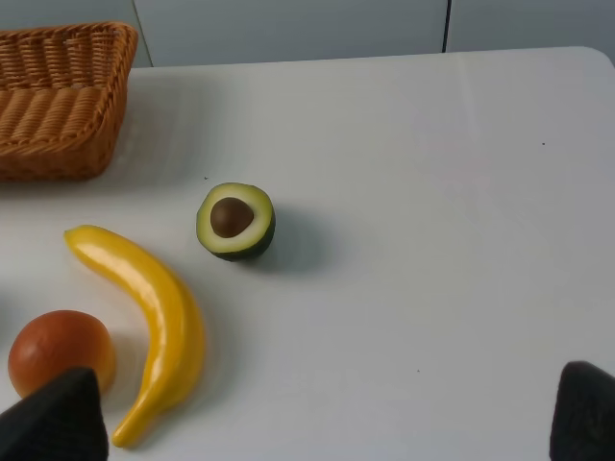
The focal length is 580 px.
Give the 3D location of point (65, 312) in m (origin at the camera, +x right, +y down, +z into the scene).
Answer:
(-0.160, 0.053, 0.388)

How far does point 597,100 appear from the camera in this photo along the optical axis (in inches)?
22.58

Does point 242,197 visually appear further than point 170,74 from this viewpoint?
No

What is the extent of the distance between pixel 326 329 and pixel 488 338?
0.375 ft

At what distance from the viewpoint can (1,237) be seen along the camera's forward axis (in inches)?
19.25

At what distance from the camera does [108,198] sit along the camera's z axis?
1.684 feet

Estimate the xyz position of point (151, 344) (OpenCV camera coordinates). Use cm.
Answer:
(-10.4, 7.4, 38.7)

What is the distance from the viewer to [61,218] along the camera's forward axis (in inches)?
19.67

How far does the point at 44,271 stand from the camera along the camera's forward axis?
465 millimetres

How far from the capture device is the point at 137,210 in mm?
503

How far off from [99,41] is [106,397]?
1.179 feet

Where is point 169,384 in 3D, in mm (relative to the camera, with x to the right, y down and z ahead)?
(-89, 97, 374)

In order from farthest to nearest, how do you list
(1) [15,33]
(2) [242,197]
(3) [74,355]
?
(1) [15,33] → (2) [242,197] → (3) [74,355]

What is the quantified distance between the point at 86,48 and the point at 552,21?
515 mm

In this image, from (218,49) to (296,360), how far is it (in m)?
0.44

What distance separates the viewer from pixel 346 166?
528 mm

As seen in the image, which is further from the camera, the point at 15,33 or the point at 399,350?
the point at 15,33

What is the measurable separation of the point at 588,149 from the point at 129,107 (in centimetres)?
44.0

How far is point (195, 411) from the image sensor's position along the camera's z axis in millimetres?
389

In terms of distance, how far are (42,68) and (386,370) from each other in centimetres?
45.8

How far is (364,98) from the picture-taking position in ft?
1.93

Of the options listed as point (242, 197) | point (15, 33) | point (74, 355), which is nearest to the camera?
point (74, 355)
